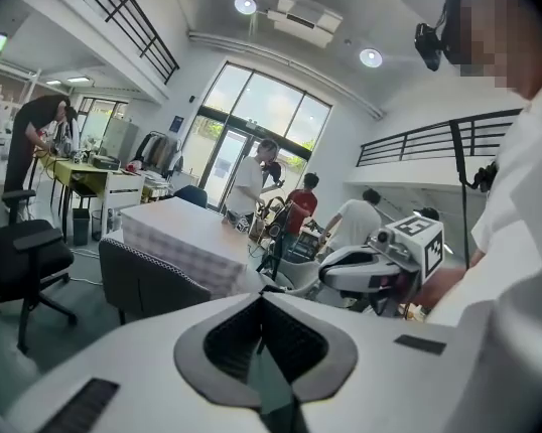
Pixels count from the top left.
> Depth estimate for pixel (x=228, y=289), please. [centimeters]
71.2
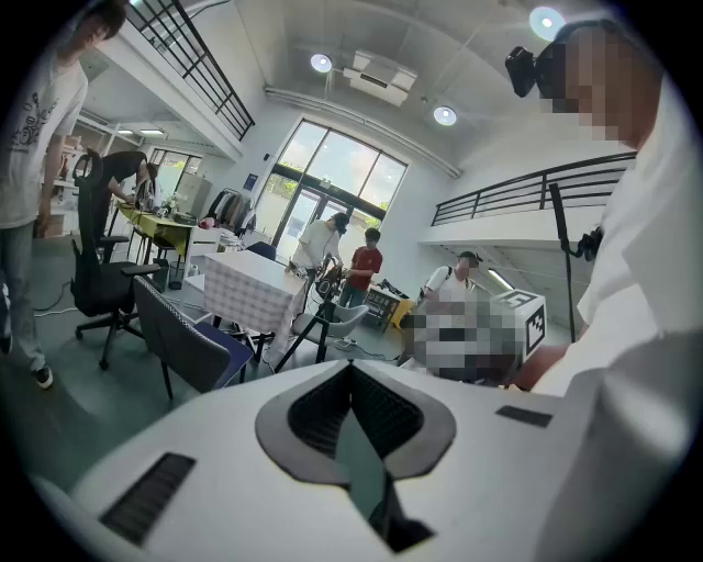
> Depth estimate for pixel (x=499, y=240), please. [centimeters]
218.4
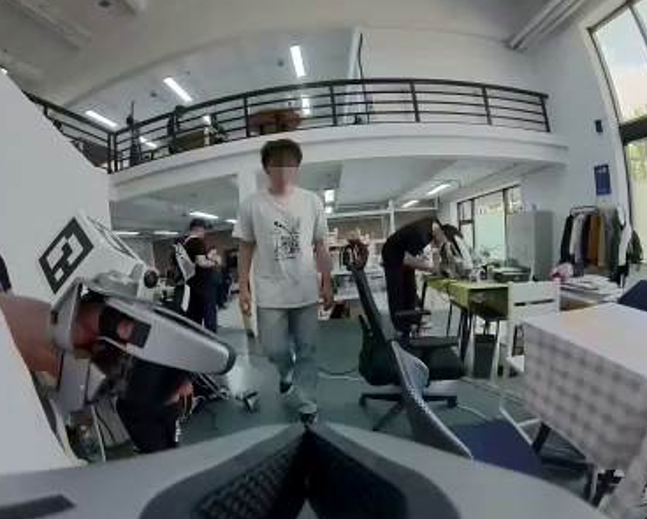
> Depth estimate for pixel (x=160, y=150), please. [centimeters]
429.0
